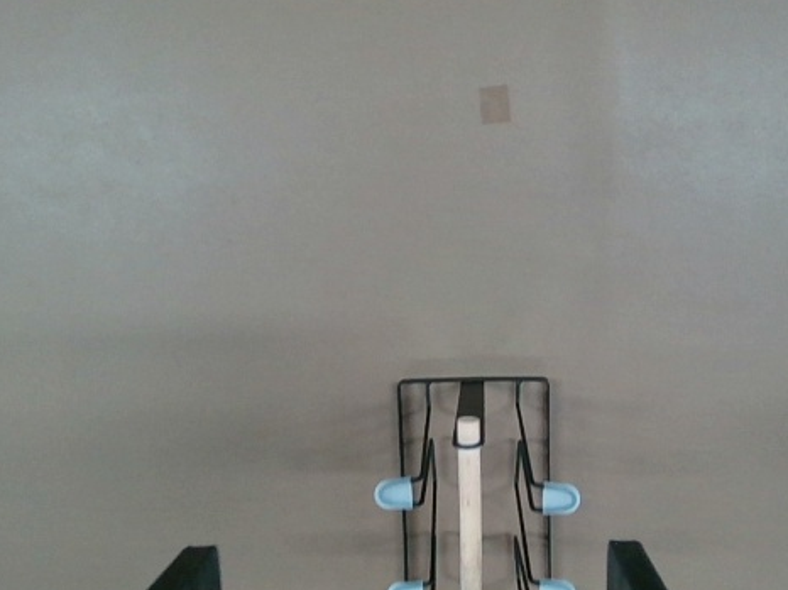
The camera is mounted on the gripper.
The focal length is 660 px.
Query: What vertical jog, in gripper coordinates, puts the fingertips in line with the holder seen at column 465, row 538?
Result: down 10.2 cm
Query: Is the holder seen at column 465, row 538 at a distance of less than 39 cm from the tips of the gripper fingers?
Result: yes
